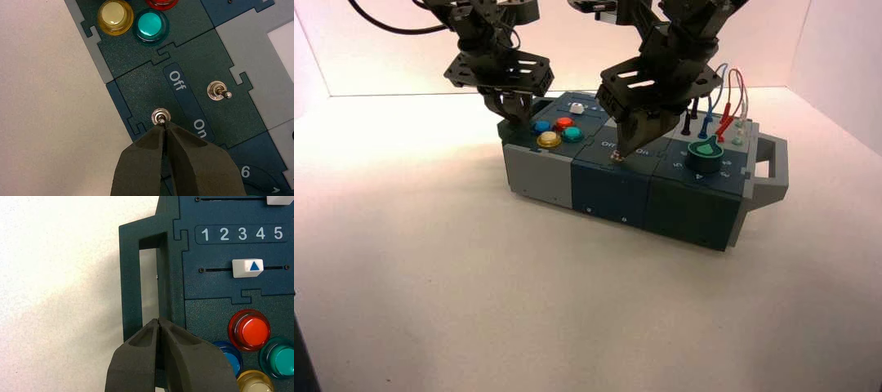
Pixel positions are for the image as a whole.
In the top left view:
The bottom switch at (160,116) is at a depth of 16 centimeters.
